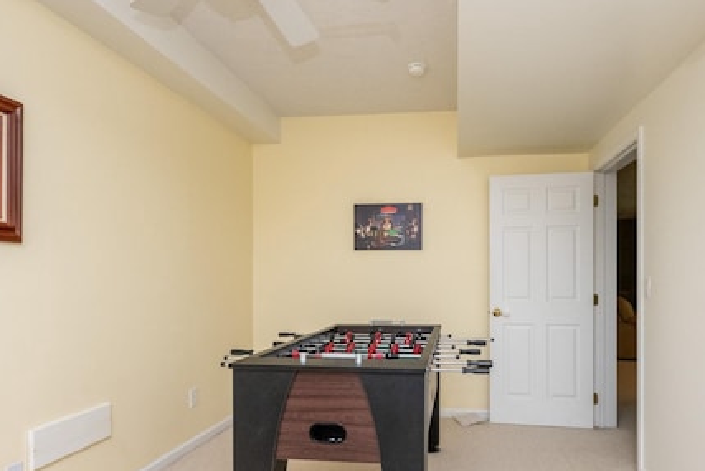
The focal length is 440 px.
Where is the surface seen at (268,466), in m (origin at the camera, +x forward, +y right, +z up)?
(1.62, -0.30, -0.86)

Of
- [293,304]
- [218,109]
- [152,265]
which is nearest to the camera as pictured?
[152,265]

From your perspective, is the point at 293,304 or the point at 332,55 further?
the point at 293,304

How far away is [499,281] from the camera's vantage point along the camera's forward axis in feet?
11.1

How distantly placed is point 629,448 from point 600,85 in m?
2.37

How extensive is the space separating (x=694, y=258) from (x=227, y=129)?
129 inches

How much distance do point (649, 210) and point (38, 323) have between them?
3.07m

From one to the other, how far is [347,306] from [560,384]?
1.86 meters

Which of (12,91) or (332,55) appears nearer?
(12,91)

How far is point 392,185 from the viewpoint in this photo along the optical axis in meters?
3.80

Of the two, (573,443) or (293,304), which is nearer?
(573,443)

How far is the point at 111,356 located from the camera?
97.0 inches

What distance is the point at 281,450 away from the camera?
1631mm

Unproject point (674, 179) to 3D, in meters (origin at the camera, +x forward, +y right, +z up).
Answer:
(2.01, 1.60, 0.28)

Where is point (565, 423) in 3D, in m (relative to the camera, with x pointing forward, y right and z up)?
(3.15, 1.68, -1.48)

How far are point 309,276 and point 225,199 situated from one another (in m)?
0.93

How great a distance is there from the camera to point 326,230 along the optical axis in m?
3.91

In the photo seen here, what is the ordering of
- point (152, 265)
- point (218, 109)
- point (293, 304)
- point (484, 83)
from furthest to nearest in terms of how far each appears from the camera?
1. point (293, 304)
2. point (218, 109)
3. point (152, 265)
4. point (484, 83)

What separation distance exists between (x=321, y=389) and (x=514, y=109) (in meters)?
2.05

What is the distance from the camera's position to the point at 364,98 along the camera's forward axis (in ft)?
11.7

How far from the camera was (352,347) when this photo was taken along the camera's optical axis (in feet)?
7.26

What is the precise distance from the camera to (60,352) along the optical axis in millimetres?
2177

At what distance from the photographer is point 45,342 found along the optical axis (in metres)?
2.11
